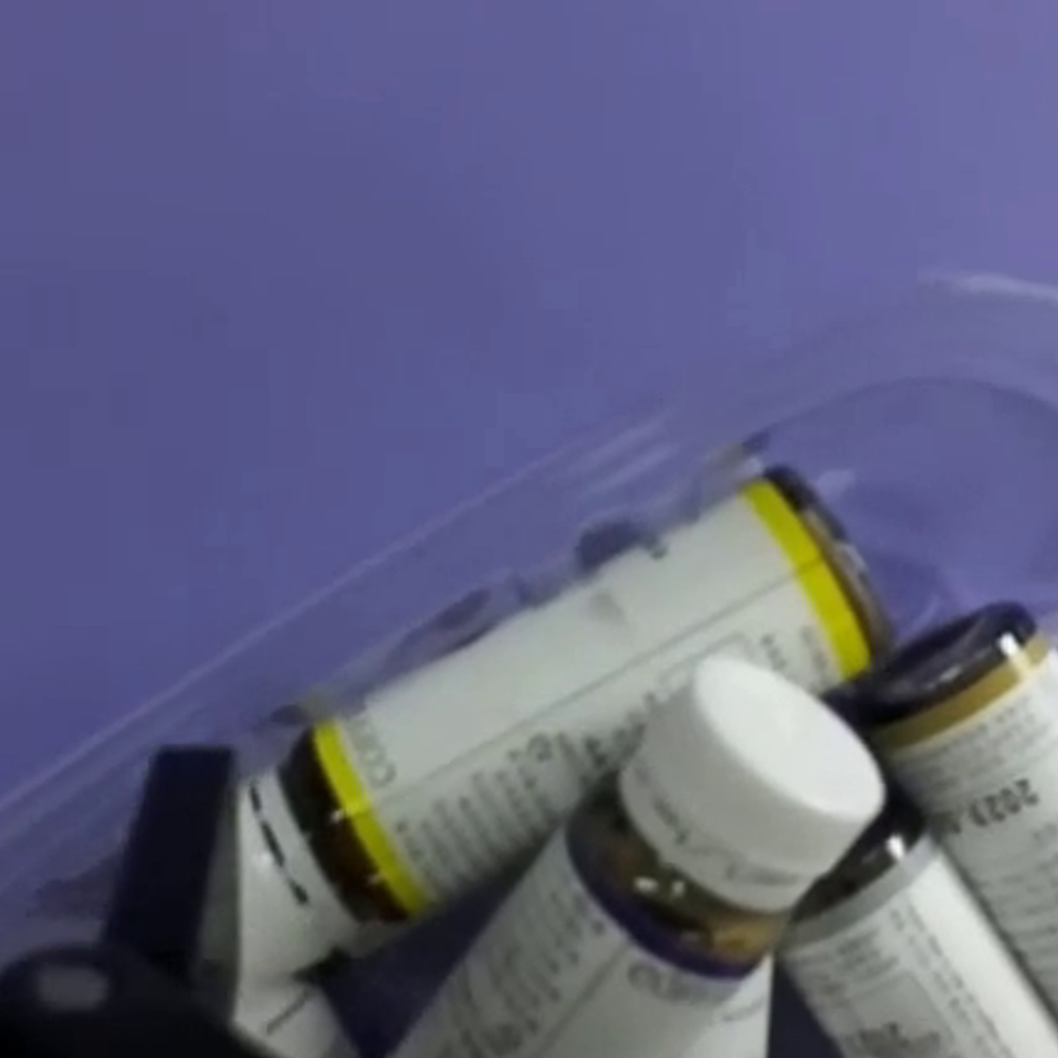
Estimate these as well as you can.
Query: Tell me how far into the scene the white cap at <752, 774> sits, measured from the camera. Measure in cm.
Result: Approx. 17.1cm.
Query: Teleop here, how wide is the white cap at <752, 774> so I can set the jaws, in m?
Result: Approx. 0.022m.
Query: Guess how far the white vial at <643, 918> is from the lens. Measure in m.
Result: Approx. 0.179m.
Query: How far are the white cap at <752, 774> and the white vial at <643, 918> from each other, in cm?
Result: Approx. 1.9cm.
